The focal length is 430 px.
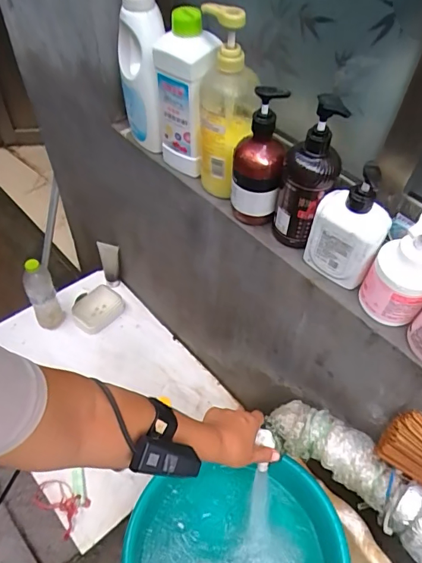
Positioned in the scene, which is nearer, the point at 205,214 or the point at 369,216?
the point at 369,216

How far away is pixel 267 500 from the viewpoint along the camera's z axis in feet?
2.553

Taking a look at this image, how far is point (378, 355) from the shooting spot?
0.577 meters

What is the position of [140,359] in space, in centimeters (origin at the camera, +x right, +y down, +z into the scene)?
(-18.2, 20.0, 111.3)

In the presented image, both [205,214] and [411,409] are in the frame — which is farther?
[205,214]

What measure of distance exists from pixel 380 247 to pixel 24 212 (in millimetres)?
1652

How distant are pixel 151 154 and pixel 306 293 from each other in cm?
37.2

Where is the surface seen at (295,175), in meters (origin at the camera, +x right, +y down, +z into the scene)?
(0.107, -0.135, 0.547)

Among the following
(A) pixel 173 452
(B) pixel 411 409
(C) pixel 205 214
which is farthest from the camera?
(C) pixel 205 214

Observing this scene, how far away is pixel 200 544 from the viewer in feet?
2.404

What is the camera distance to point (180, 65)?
58.8 centimetres

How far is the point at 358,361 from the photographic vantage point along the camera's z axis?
616 mm

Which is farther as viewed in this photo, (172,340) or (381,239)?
(172,340)

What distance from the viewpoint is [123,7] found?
2.009 feet

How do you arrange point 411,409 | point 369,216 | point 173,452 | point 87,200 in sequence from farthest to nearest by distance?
1. point 87,200
2. point 411,409
3. point 369,216
4. point 173,452

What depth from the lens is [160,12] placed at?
2.045 ft

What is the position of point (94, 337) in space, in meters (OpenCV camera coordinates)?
(-0.310, 0.149, 1.143)

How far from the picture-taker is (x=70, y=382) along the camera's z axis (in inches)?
15.38

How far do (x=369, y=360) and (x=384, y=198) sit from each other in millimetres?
220

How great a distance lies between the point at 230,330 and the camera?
0.865 meters

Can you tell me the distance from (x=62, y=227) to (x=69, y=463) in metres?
1.332

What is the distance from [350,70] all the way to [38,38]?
2.141 ft

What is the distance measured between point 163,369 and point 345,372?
551mm
